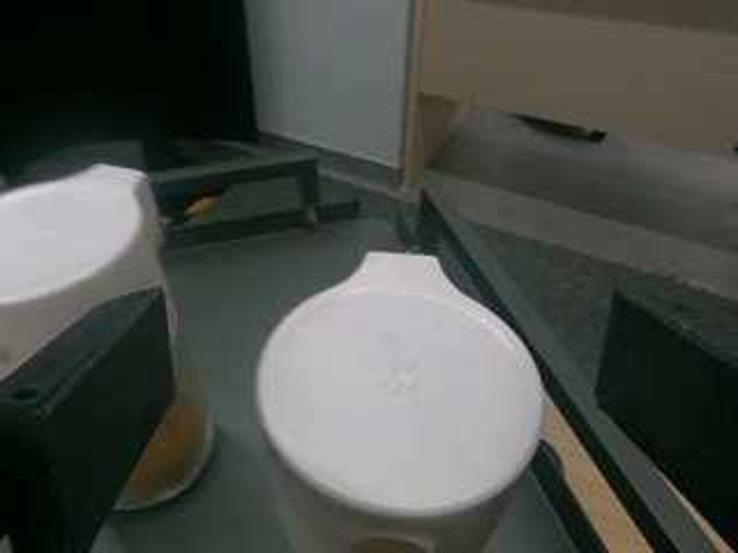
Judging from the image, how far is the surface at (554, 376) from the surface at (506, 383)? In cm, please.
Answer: About 11.3 cm
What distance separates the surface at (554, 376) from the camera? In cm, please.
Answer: About 20.5 cm
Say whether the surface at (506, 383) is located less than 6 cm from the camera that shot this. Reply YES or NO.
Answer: NO
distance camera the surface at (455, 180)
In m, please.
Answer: About 1.824 m
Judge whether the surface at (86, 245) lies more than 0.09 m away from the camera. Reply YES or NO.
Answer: YES
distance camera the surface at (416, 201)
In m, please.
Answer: About 1.762 m
